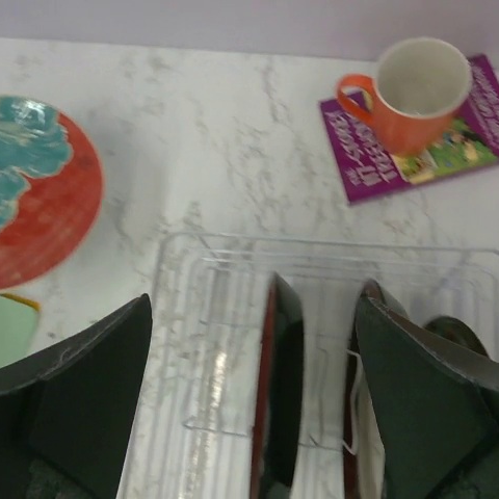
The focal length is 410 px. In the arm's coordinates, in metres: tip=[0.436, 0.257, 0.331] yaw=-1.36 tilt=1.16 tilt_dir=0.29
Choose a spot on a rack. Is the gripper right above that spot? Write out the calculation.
Rack: at (189, 451)
Spot straight below the gripper: (289, 335)
Error right in the picture: about -0.133 m
Error up in the picture: about -0.106 m
Picture right, in the arm's axes = (cos(yaw), sin(yaw)) = (cos(-1.36), sin(-1.36)) = (0.209, -0.978)
Picture up, in the arm's axes = (-sin(yaw), cos(yaw)) = (0.978, 0.209)
Move = error right * picture right + error up * picture up = -0.133 * (0.209, -0.978) + (-0.106) * (0.978, 0.209) = (-0.131, 0.108) m
Target = tip + move = (0.436, 0.257) + (-0.131, 0.108) = (0.305, 0.365) m
Distance to move = sqrt((-0.131)^2 + 0.108^2) = 0.170 m
Lined up (within 0.02 m)? 0.170 >= 0.02, so no
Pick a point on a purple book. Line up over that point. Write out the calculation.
Purple book: at (482, 137)
Spot straight below the gripper: (289, 335)
Error right in the picture: about 0.202 m
Error up in the picture: about 0.220 m
Picture right, in the arm's axes = (cos(yaw), sin(yaw)) = (cos(-1.36), sin(-1.36)) = (0.209, -0.978)
Picture up, in the arm's axes = (-sin(yaw), cos(yaw)) = (0.978, 0.209)
Move = error right * picture right + error up * picture up = 0.202 * (0.209, -0.978) + 0.220 * (0.978, 0.209) = (0.257, -0.152) m
Target = tip + move = (0.436, 0.257) + (0.257, -0.152) = (0.693, 0.105) m
Distance to move = sqrt(0.257^2 + (-0.152)^2) = 0.299 m
Lined up already (within 0.02 m)? 0.299 >= 0.02, so no
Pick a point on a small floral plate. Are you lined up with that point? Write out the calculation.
Small floral plate: at (16, 172)
Spot straight below the gripper: (289, 335)
Error right in the picture: about -0.297 m
Error up in the picture: about 0.185 m
Picture right, in the arm's axes = (cos(yaw), sin(yaw)) = (cos(-1.36), sin(-1.36)) = (0.209, -0.978)
Picture up, in the arm's axes = (-sin(yaw), cos(yaw)) = (0.978, 0.209)
Move = error right * picture right + error up * picture up = -0.297 * (0.209, -0.978) + 0.185 * (0.978, 0.209) = (0.119, 0.329) m
Target = tip + move = (0.436, 0.257) + (0.119, 0.329) = (0.555, 0.586) m
Distance to move = sqrt(0.119^2 + 0.329^2) = 0.350 m
Lined up (within 0.02 m)? 0.350 >= 0.02, so no
